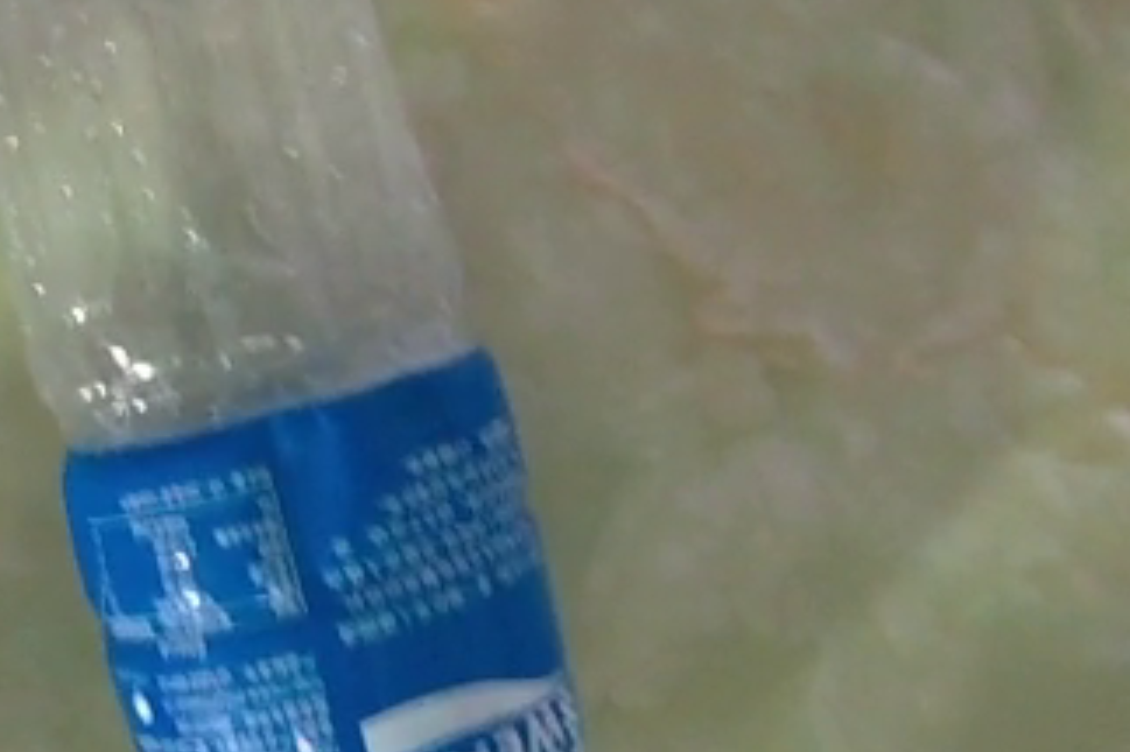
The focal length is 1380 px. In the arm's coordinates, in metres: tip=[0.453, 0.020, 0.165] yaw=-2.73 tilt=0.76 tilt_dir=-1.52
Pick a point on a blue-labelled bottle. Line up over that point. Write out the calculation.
Blue-labelled bottle: at (274, 554)
Spot straight below the gripper: (263, 584)
Error right in the image ~ 0.002 m
Error up in the image ~ 0.004 m
Image right, in the arm's axes = (cos(yaw), sin(yaw)) = (cos(-2.73), sin(-2.73)) = (-0.916, -0.400)
Image up, in the arm's axes = (-sin(yaw), cos(yaw)) = (0.400, -0.916)
Move = error right * image right + error up * image up = 0.002 * (-0.916, -0.400) + 0.004 * (0.400, -0.916) = (0.000, -0.004) m
Goal = tip + move = (0.453, 0.020) + (0.000, -0.004) = (0.453, 0.016) m
Length of the move = sqrt(0.000**2 + (-0.004)**2) = 0.004 m
Lined up before the move (within 0.02 m)? 0.004 < 0.02, so yes
